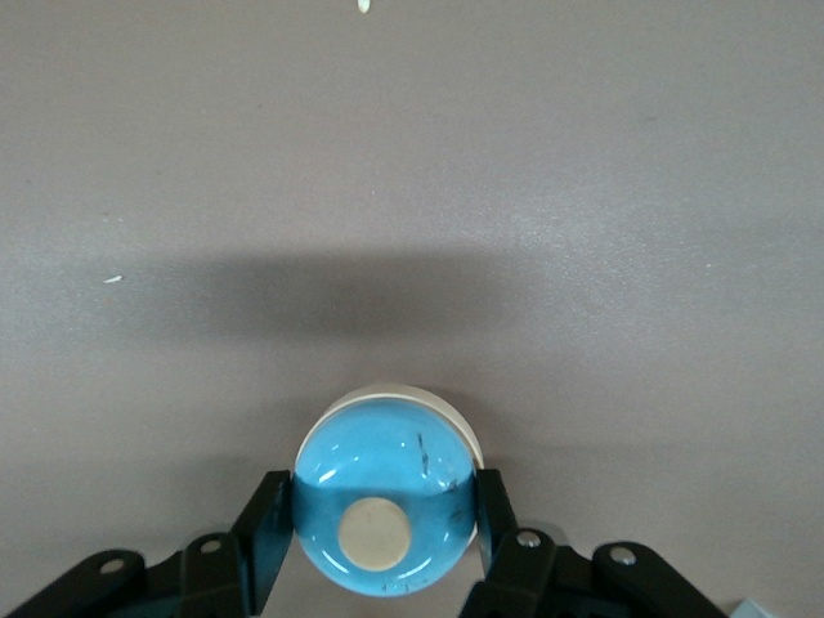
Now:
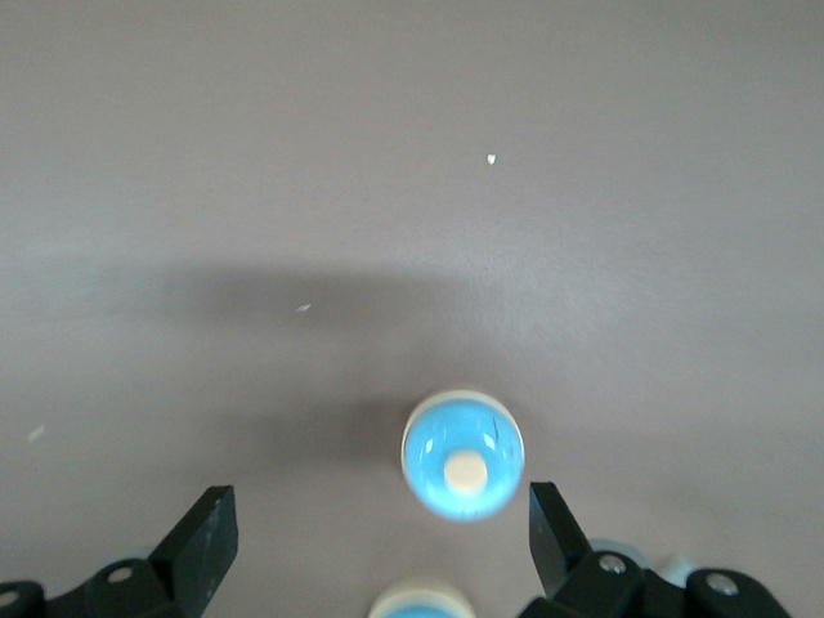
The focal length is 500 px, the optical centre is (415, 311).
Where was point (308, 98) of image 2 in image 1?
out of view
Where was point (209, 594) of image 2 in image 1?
on the gripper
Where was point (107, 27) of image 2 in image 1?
out of view
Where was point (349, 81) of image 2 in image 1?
out of view
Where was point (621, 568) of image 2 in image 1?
on the gripper
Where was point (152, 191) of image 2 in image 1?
out of view
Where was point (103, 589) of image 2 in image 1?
on the gripper
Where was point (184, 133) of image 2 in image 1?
out of view
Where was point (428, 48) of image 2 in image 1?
out of view
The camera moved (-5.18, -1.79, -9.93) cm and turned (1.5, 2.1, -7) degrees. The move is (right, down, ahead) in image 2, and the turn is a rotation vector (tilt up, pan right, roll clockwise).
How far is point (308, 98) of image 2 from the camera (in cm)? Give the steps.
In image 1: out of view, so can't triangulate
Estimated depth ≈ 26.6 cm
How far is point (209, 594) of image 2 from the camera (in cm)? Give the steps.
In image 1: it moves with the camera, so can't triangulate
Estimated depth ≈ 12.8 cm
